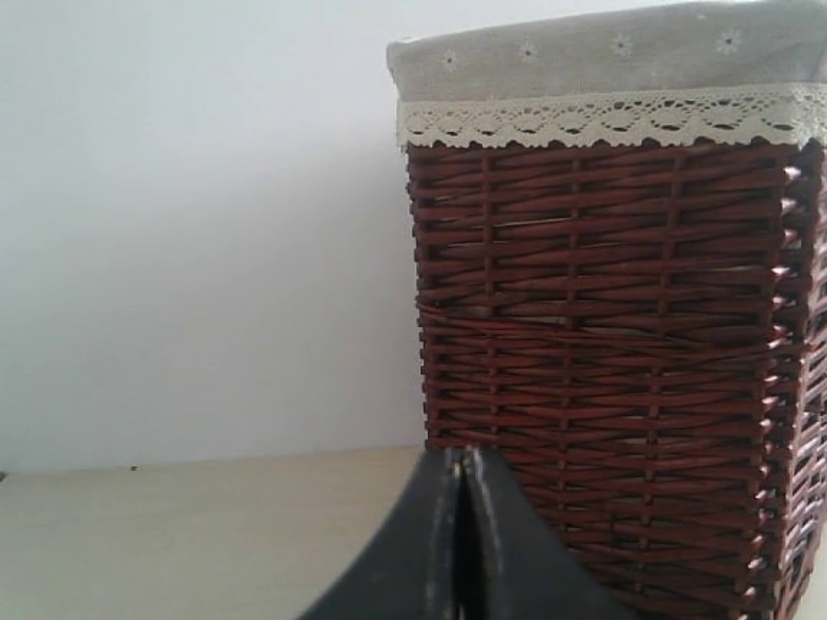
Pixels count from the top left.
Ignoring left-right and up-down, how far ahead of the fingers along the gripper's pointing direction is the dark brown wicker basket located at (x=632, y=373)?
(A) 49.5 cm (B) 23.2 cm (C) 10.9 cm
(B)
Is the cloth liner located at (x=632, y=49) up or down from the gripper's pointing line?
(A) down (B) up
(B)
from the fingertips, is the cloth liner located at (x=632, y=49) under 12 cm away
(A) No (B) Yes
(A)
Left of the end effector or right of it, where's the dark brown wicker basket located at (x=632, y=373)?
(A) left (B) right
(B)
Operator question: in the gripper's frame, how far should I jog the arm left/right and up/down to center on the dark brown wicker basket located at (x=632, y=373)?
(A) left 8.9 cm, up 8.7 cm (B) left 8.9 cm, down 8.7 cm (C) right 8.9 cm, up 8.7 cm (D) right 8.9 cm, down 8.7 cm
(D)
